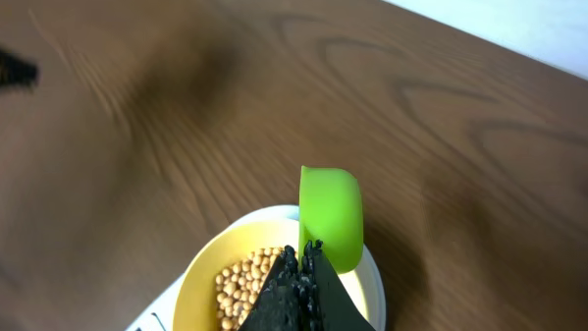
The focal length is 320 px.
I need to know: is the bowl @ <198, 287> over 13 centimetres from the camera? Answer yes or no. Yes.
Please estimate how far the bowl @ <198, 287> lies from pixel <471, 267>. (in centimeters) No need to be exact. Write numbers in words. Twenty-one centimetres.
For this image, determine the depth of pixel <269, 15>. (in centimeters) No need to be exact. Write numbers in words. Forty-five centimetres.
